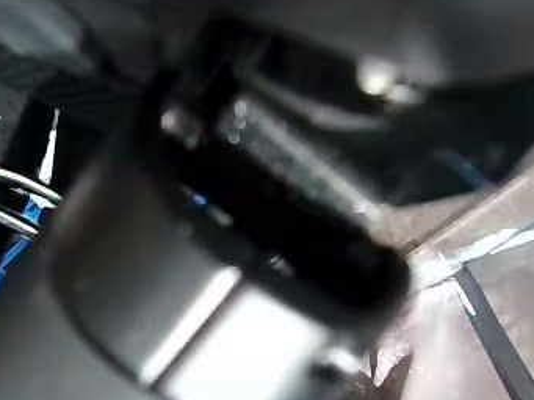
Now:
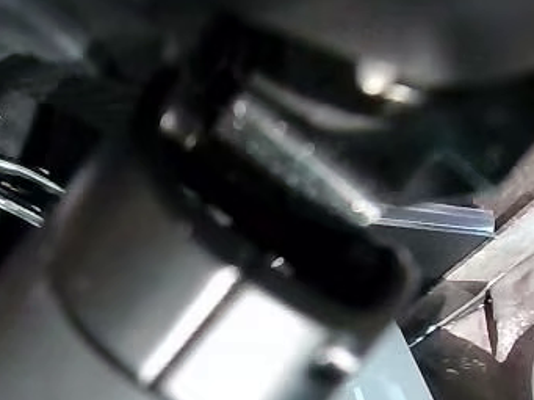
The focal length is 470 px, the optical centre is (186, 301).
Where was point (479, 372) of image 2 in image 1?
[359, 394]
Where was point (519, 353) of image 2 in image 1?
[392, 380]
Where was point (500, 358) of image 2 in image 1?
[377, 383]
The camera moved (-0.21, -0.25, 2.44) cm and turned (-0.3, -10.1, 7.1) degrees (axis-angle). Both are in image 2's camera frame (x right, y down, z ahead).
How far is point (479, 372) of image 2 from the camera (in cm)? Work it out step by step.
In image 1: (359, 394)
Lens distortion: small
Without the rotation = (359, 394) rotated by (0.3, 10.1, -7.1) degrees = (472, 370)
Parallax in x = 472 − 479 = -7 px, too small to triangulate
Depth by eye ≈ 104.3 cm
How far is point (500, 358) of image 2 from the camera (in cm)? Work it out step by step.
In image 1: (377, 383)
Lens distortion: small
Without the rotation = (377, 383) rotated by (0.3, 10.1, -7.1) degrees = (492, 356)
Parallax in x = 492 − 500 = -8 px, too small to triangulate
Depth by eye ≈ 101.0 cm
